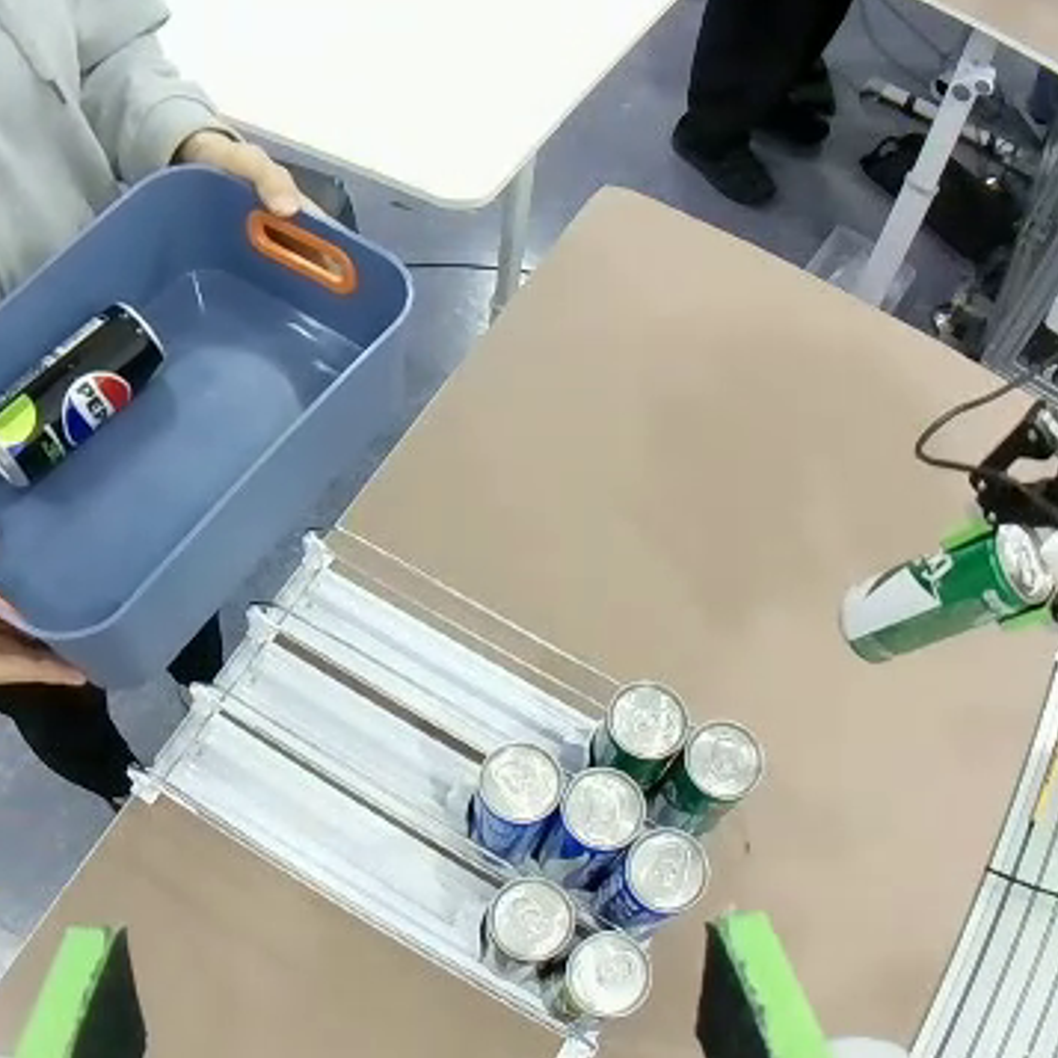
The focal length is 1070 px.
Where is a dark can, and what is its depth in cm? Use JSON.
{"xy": [638, 736], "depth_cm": 64.8}
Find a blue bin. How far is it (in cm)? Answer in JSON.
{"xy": [250, 336], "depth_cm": 67.4}
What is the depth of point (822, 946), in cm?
72.6
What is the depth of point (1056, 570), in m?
0.388
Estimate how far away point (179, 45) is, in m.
1.164
